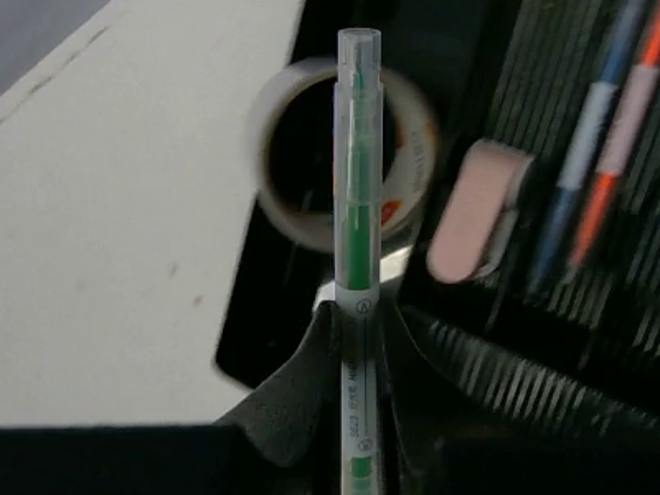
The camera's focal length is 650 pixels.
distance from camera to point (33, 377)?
0.495 meters

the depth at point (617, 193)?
0.271 meters

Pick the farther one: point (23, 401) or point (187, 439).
point (23, 401)

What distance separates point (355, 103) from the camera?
0.129 meters

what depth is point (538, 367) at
0.300 meters

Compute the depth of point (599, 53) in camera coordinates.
0.267 meters

